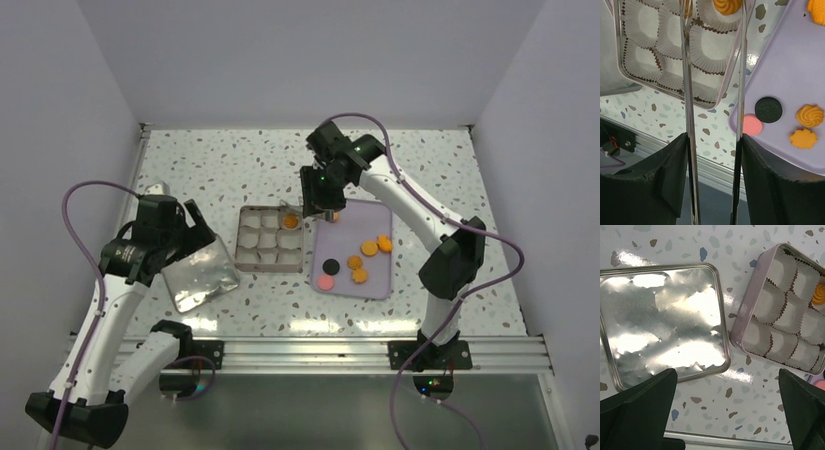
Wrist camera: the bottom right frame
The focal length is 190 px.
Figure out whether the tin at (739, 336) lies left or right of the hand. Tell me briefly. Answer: Right for the tin at (739, 336).
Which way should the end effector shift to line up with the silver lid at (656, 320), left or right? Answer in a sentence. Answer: For the silver lid at (656, 320), it's left.
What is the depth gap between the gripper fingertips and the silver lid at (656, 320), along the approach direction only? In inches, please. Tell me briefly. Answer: About 5.5 inches along the axis.
